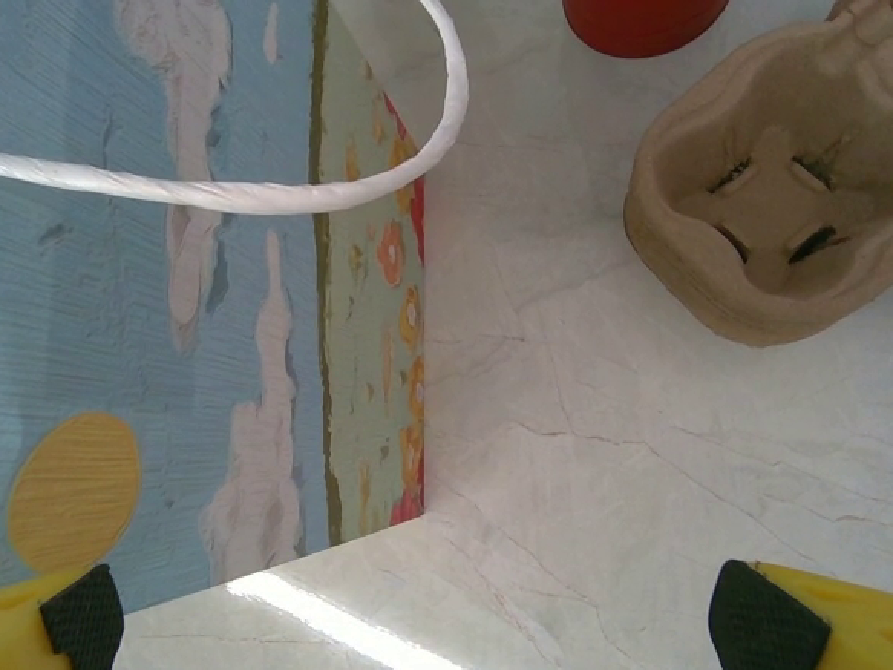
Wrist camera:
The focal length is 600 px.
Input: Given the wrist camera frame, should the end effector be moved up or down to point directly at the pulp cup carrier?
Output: Seen from the hand camera, aiming at the pulp cup carrier calls for a shift up.
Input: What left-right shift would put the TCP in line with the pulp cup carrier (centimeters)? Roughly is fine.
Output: Measured left/right from the fingertips, the pulp cup carrier sits 15 cm right.
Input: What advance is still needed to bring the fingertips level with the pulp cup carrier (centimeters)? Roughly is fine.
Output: Along where the gripper points, the separation between its tips and the pulp cup carrier is 20 cm.
